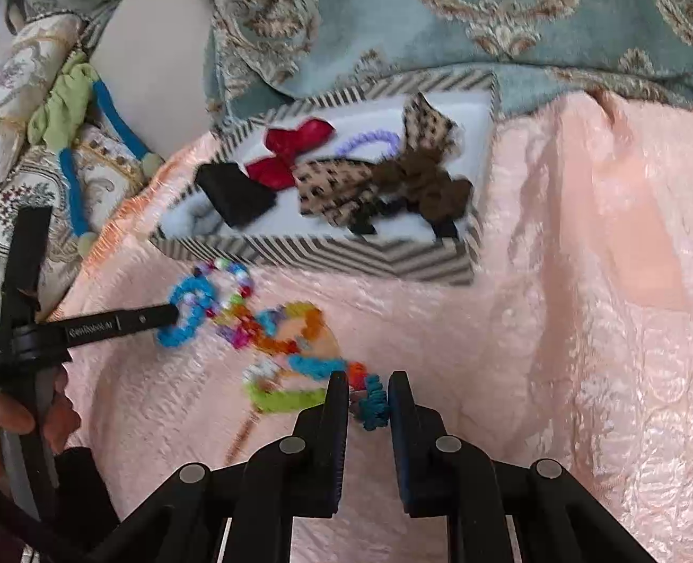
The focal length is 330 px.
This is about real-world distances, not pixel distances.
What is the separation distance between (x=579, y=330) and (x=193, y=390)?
0.22m

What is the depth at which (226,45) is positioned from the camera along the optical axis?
0.38 m

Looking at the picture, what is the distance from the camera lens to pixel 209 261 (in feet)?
0.93

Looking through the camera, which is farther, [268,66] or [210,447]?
[268,66]

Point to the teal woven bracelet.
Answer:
(375,403)

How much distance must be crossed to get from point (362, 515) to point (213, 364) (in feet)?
0.46

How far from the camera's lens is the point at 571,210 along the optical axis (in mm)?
133

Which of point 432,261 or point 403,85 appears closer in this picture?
point 432,261

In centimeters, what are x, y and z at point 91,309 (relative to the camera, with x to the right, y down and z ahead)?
(-35.8, 3.3, 35.6)

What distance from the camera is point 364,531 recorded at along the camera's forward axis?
0.10 meters

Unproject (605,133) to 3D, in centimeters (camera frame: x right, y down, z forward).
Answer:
(21.3, -12.9, 18.8)

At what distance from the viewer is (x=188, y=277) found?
0.27 metres

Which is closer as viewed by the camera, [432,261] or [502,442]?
[502,442]

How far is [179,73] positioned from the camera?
514 mm

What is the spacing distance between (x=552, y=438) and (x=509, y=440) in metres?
0.02

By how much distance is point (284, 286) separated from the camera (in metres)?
0.22

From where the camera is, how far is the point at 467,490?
57 millimetres

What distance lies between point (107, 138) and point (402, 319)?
946mm
